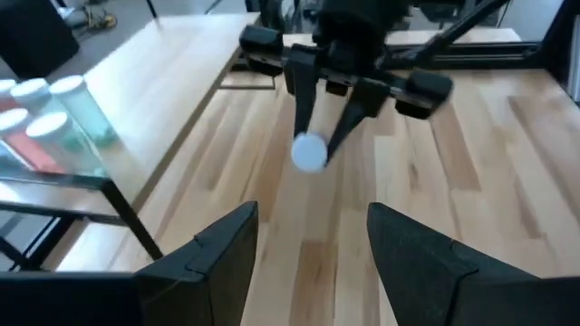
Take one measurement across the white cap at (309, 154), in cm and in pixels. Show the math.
Real size ≈ 3.5 cm
Endpoints: (309, 133), (309, 172)
Size in pixels = 172 - 133 = 39 px
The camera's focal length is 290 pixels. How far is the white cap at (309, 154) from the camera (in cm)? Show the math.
Distance from the camera = focal length · real size / size in pixels = 290 · 3.5 / 39 = 26.0 cm
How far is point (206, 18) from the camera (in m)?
0.487
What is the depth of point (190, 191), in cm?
42.0
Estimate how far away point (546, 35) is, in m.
0.513
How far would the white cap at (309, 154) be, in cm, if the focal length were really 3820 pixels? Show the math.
Distance from the camera = focal length · real size / size in pixels = 3820 · 3.5 / 39 = 342.8 cm
